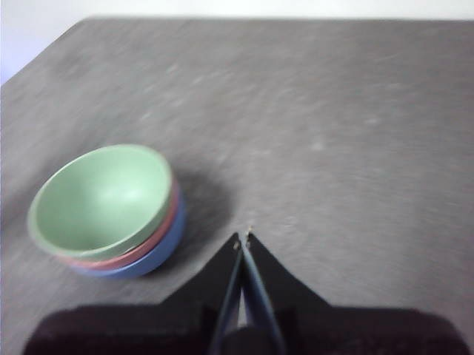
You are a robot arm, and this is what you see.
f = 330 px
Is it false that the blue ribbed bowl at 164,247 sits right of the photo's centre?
yes

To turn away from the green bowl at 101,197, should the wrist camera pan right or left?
right

